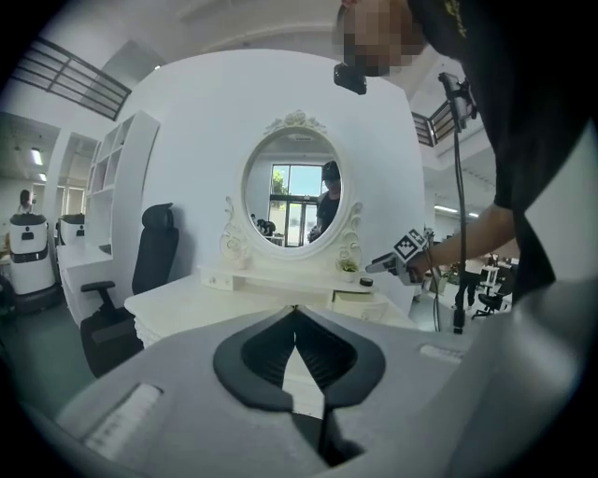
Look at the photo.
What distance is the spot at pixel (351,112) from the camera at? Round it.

around 58 cm

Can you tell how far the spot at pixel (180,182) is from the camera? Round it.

around 71 cm

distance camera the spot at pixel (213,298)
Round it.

around 46 cm

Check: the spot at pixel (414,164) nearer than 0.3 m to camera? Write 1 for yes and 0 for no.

0

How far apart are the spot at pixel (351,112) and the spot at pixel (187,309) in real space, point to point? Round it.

around 114 cm

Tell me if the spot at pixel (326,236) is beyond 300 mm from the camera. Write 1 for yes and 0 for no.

1

